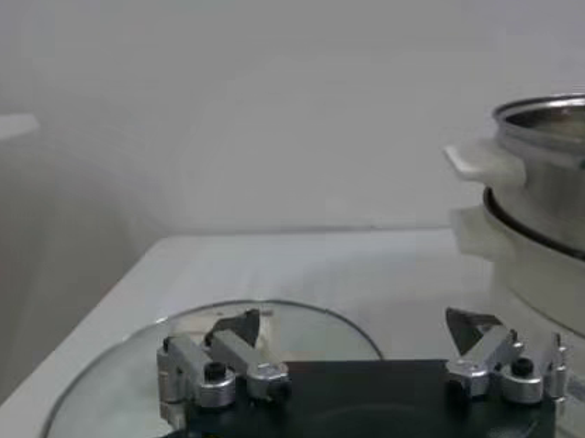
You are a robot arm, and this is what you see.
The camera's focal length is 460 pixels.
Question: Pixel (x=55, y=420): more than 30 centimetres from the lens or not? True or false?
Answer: True

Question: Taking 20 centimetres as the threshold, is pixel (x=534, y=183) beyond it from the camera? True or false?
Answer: True

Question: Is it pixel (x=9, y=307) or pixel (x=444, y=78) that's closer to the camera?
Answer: pixel (x=444, y=78)

